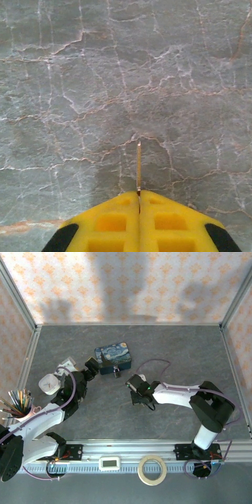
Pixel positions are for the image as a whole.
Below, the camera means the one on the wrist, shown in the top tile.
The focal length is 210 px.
Q1. distance from the thin key blade @ (139,166) to pixel (87,28) in inches?
A1. 3.0 inches.

Q2. what is distance of the thin key blade @ (139,166) to the camera
[inches]
A2. 4.1 inches.

Q3. what depth is pixel (105,150) at
[inches]
A3. 4.1 inches.

Q4. Pixel (112,14) is how far from pixel (105,150) in inches?
A4. 2.7 inches.

Q5. From the camera's point of view, is pixel (8,143) more than 10 inches away? (yes/no)
A5. No.

